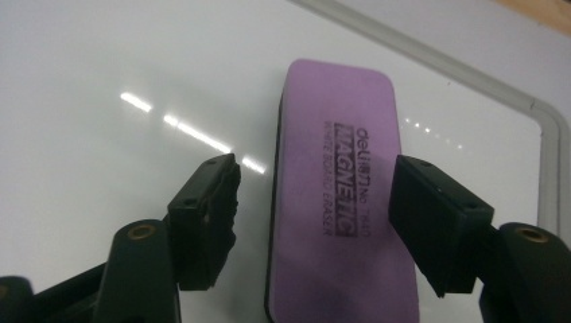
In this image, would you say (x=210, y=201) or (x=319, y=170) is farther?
(x=319, y=170)

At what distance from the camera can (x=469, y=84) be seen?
183 millimetres

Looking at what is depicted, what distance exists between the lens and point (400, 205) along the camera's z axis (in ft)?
0.291

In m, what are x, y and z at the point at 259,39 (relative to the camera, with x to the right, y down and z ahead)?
(-0.015, -0.070, 0.169)

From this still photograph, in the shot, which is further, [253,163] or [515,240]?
[253,163]

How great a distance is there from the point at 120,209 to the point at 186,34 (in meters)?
0.100

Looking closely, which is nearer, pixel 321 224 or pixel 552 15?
pixel 321 224

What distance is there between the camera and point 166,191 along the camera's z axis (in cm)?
12.8

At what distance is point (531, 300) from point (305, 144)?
0.085 metres

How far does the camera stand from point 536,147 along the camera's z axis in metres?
0.173

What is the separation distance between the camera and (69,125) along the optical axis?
0.131m

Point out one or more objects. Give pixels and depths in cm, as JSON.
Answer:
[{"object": "purple whiteboard eraser", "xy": [337, 202], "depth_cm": 11.2}, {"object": "white whiteboard", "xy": [101, 101], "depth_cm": 13.8}]

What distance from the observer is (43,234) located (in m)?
0.113

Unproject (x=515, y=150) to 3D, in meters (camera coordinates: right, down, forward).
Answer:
(0.135, -0.007, 0.170)

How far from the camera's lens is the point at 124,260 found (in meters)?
0.056

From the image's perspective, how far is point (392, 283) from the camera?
3.53 inches

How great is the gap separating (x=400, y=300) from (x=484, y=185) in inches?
3.86

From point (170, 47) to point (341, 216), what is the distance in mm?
125
